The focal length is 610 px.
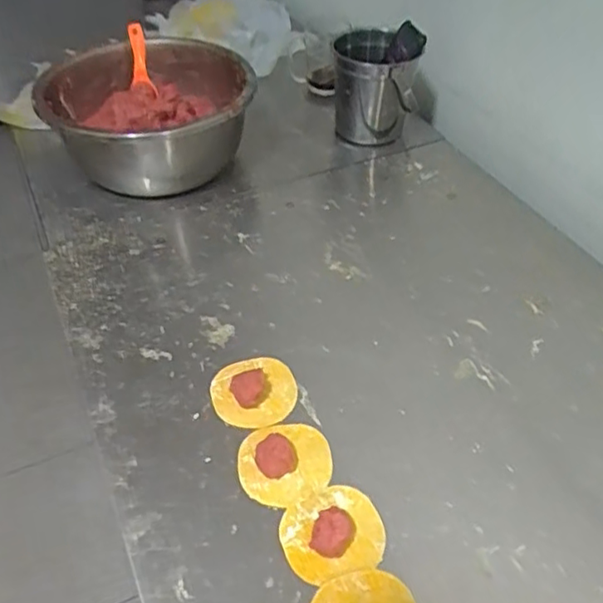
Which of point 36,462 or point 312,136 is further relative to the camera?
point 36,462

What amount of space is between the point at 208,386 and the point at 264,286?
142 millimetres

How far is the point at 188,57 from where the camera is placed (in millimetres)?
793

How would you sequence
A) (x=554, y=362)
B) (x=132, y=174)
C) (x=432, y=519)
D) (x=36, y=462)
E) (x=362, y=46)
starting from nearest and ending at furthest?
(x=432, y=519) → (x=554, y=362) → (x=132, y=174) → (x=362, y=46) → (x=36, y=462)

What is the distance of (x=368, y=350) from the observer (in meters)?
0.620

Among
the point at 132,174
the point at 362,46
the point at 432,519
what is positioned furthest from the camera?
the point at 362,46

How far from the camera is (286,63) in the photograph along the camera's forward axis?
0.988m

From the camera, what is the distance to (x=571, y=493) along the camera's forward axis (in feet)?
1.682

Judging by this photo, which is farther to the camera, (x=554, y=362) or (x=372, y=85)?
(x=372, y=85)

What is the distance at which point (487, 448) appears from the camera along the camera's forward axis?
1.790 feet

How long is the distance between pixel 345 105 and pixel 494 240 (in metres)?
0.282

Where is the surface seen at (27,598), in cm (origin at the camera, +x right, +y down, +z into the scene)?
(-53.1, 57.6, 117.9)

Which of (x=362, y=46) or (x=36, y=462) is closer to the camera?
(x=362, y=46)

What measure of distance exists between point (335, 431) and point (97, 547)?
2.948 ft

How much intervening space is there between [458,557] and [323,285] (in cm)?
31.0

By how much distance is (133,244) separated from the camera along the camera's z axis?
28.47 inches

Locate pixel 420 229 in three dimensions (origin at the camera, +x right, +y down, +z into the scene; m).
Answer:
(0.146, -0.088, 0.746)

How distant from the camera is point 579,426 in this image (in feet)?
1.841

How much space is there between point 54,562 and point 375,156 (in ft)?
3.347

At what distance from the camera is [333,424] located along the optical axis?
0.570 meters

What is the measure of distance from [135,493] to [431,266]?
1.307 ft

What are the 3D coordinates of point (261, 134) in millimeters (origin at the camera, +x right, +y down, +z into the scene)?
(-56, -230, 839)

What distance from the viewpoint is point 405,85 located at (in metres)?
0.829
